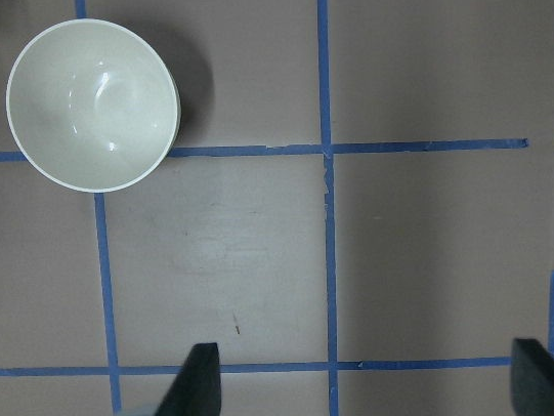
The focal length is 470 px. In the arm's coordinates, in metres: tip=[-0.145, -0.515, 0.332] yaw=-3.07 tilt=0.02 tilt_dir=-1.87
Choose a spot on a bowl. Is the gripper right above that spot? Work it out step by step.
Bowl: pixel (93, 96)
Spot straight below the gripper: (337, 204)
Gap right in the image ≈ -0.244 m
Gap up in the image ≈ 0.117 m
Image right, in the arm's axes = (cos(yaw), sin(yaw)) = (cos(-3.07), sin(-3.07)) = (-0.997, -0.072)
Image up, in the arm's axes = (-sin(yaw), cos(yaw)) = (0.072, -0.997)
Move = gap right · image right + gap up · image up = -0.244 · (-0.997, -0.072) + 0.117 · (0.072, -0.997) = (0.252, -0.099) m
Goal = tip + move = (-0.145, -0.515) + (0.252, -0.099) = (0.107, -0.614) m
Length of the move = √(0.252² + (-0.099)²) = 0.271 m
Lined up (within 0.02 m)? 0.271 ≥ 0.02, so no
